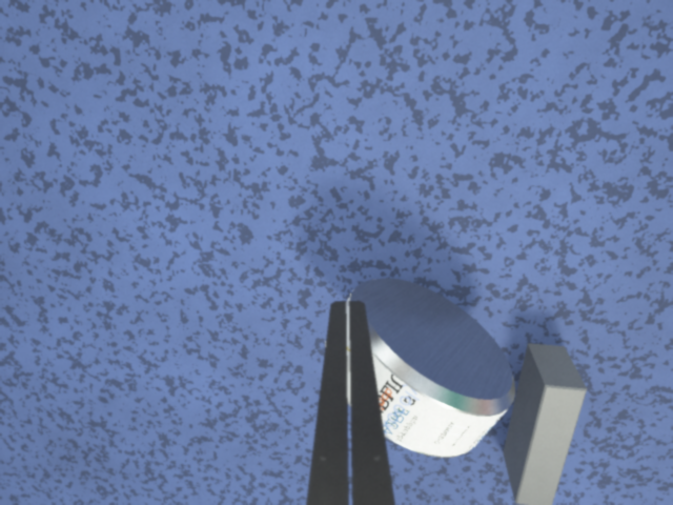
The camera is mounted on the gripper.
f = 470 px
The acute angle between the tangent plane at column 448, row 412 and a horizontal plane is 9 deg.
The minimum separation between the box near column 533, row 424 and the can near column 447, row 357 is 2.0 cm.
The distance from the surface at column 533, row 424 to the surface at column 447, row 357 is 8.0 cm.
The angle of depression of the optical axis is 65 deg.
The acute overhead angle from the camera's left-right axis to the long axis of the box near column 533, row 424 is 89 deg.
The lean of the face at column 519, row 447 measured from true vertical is 0 deg.
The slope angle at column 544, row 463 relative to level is 0 deg.
